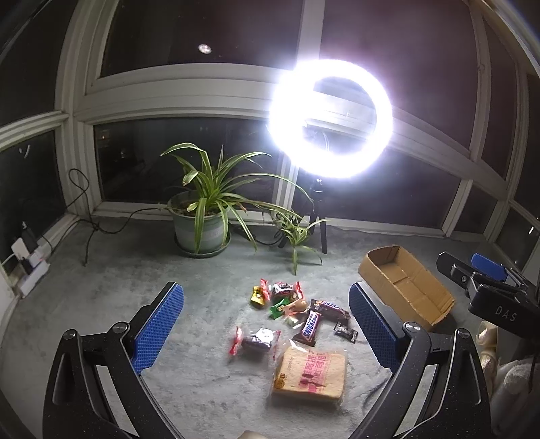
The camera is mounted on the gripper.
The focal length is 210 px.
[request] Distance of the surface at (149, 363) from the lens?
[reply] 6.5 centimeters
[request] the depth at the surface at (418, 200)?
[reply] 70.5 centimeters
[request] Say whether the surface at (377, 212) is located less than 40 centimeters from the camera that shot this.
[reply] nope
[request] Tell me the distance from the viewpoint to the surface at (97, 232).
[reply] 48.2 centimeters
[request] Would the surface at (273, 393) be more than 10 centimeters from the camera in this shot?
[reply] yep
